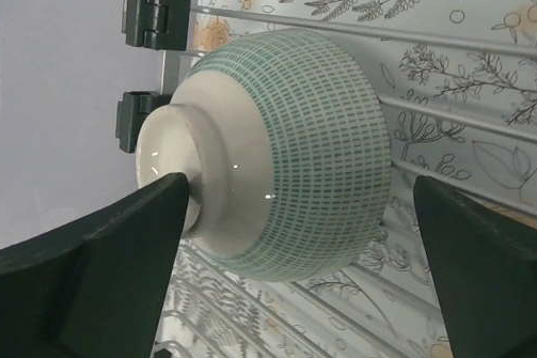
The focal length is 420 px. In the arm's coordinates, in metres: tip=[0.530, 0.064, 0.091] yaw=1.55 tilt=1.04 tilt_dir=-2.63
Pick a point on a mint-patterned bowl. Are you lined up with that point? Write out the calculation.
Mint-patterned bowl: pixel (273, 128)
Spot straight below the gripper: (300, 183)
Offset right in the picture ≈ 0.003 m
Offset up in the picture ≈ 0.020 m
Picture right, in the arm's axes = (cos(yaw), sin(yaw)) = (cos(1.55), sin(1.55)) = (0.021, 1.000)
Picture up, in the arm's axes = (-sin(yaw), cos(yaw)) = (-1.000, 0.021)
Move = offset right * picture right + offset up * picture up = 0.003 * (0.021, 1.000) + 0.020 * (-1.000, 0.021) = (-0.020, 0.003) m
New position = tip + move = (0.530, 0.064) + (-0.020, 0.003) = (0.510, 0.067) m
Distance to move = sqrt((-0.020)^2 + 0.003^2) = 0.02022 m
Lined up (within 0.02 m)? 0.02022 >= 0.02, so no
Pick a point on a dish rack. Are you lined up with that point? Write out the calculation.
Dish rack: pixel (221, 315)
Spot straight below the gripper: (300, 183)
Offset right in the picture ≈ -0.146 m
Offset up in the picture ≈ -0.123 m
Picture right, in the arm's axes = (cos(yaw), sin(yaw)) = (cos(1.55), sin(1.55)) = (0.021, 1.000)
Picture up, in the arm's axes = (-sin(yaw), cos(yaw)) = (-1.000, 0.021)
Move = offset right * picture right + offset up * picture up = -0.146 * (0.021, 1.000) + (-0.123) * (-1.000, 0.021) = (0.120, -0.149) m
New position = tip + move = (0.530, 0.064) + (0.120, -0.149) = (0.650, -0.085) m
Distance to move = sqrt(0.120^2 + (-0.149)^2) = 0.191 m
Lined up (within 0.02 m)? 0.191 >= 0.02, so no
